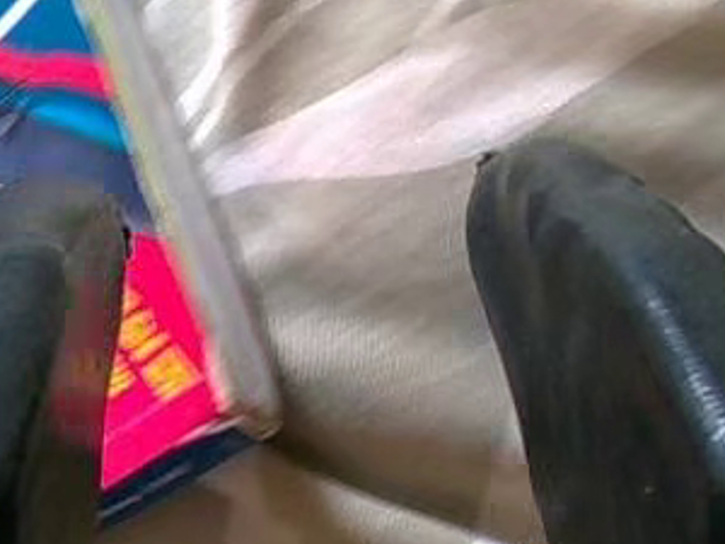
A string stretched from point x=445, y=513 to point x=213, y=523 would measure 0.035 m.
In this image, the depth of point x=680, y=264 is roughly 0.073 m.
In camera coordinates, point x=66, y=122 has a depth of 0.147 m.
